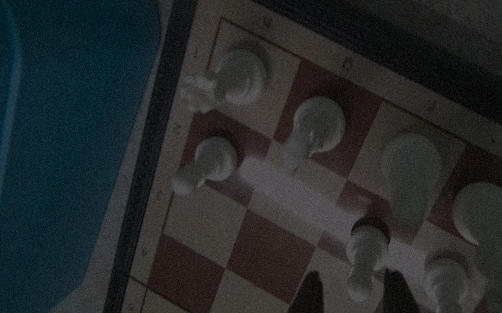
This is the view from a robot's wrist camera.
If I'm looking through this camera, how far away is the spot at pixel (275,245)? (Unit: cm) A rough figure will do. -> It's 14 cm away.
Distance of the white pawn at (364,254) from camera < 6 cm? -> No.
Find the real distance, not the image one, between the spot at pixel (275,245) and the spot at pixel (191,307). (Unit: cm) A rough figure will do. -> Around 6 cm, point to point.
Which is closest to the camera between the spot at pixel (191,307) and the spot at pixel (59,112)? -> Going with the spot at pixel (59,112).
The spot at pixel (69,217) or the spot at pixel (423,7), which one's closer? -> The spot at pixel (423,7), by the look of it.
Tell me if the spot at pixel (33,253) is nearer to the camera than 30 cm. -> Yes.
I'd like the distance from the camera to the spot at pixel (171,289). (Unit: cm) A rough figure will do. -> 18 cm, roughly.
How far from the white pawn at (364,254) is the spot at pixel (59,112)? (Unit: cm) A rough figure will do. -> 11 cm or so.
